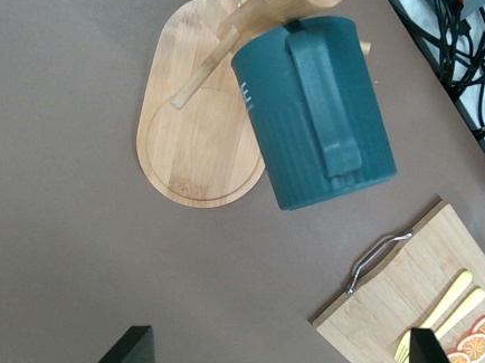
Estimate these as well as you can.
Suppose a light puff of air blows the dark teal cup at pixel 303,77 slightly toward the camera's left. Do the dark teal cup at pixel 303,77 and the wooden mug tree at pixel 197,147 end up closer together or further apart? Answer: closer together
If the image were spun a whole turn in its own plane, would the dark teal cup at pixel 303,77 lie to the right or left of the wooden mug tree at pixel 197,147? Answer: right
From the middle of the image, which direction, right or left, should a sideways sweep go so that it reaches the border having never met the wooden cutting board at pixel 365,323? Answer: left
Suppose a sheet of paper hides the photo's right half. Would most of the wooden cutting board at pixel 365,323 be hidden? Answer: yes
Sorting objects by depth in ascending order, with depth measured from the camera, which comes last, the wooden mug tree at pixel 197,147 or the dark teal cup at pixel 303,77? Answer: the wooden mug tree
